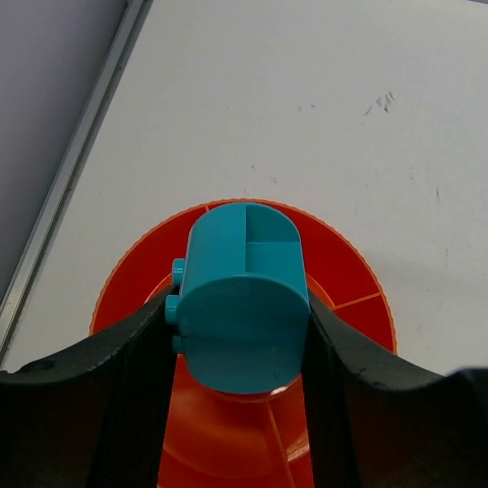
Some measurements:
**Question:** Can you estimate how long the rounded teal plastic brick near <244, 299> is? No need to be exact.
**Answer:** 0.06 m

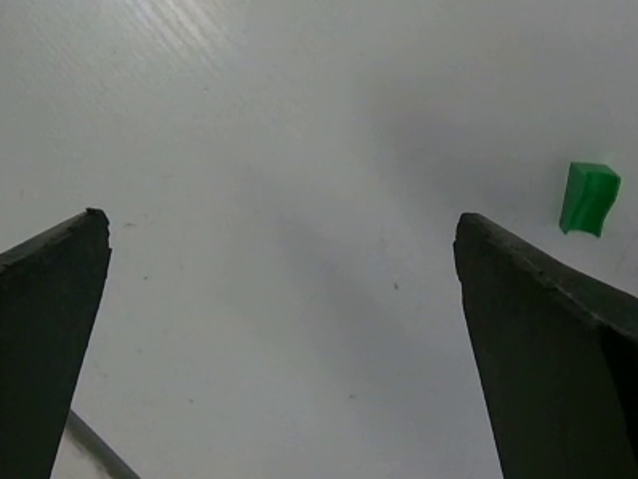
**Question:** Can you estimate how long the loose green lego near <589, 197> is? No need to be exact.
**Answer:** 0.03 m

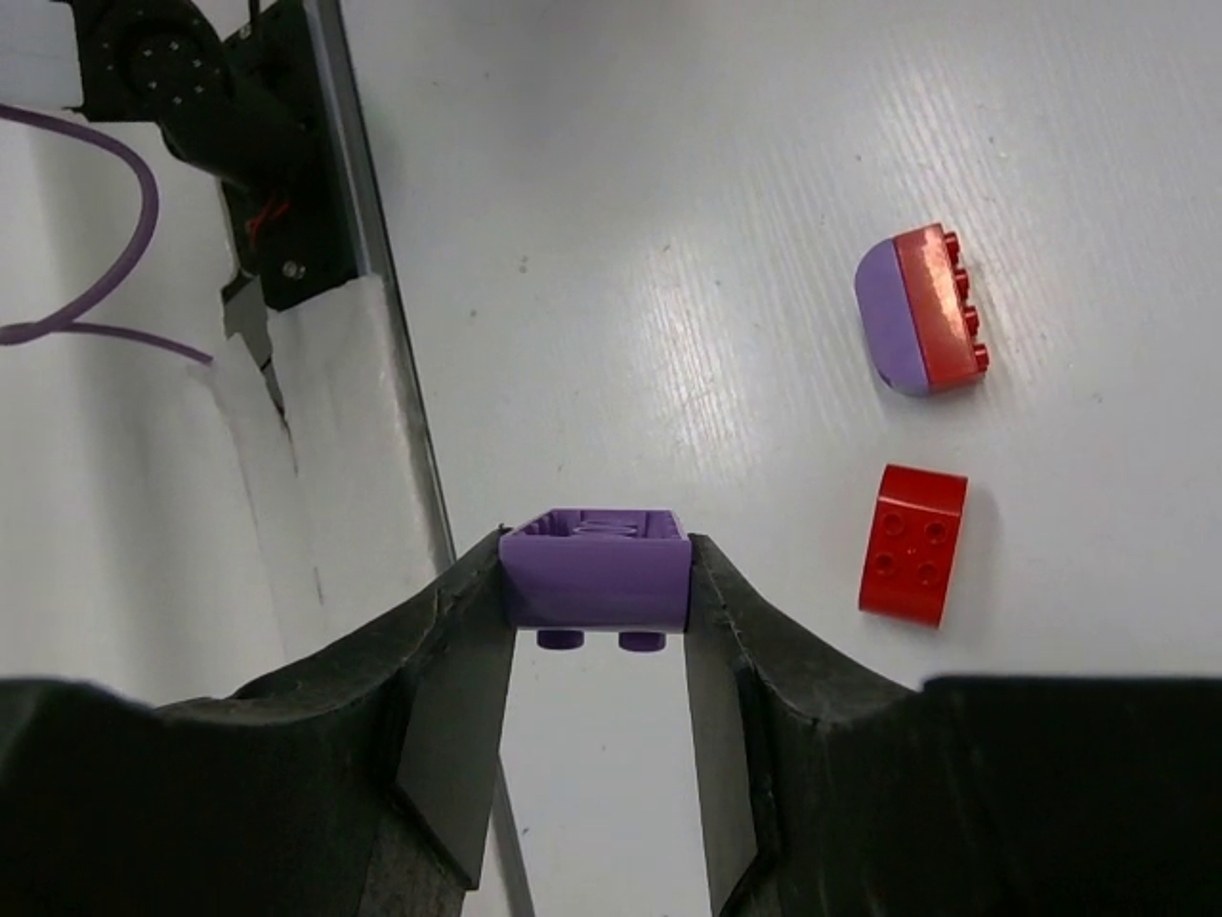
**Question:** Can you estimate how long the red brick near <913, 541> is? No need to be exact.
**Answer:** 0.06 m

